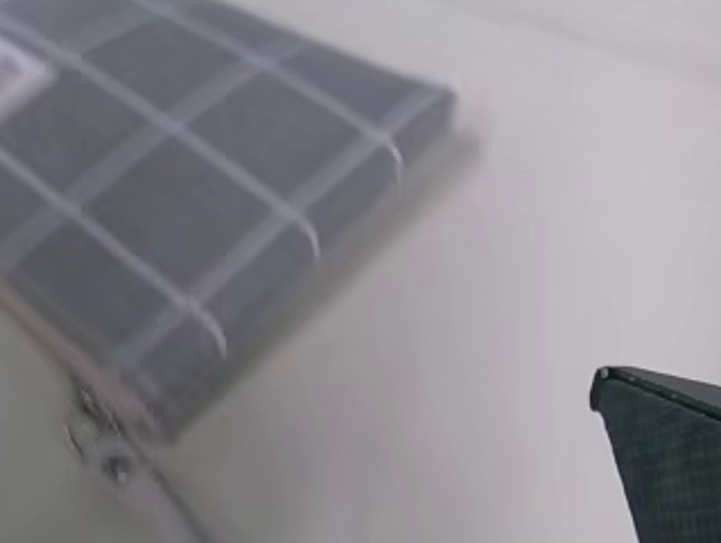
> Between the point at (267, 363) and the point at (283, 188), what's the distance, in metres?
0.055 metres
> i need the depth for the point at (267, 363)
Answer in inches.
8.4 inches
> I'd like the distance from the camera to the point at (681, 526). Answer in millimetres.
90 millimetres
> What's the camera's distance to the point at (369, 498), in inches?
7.5 inches
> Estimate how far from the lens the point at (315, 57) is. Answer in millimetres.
289 millimetres
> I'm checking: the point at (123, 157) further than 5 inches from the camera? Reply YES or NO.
YES
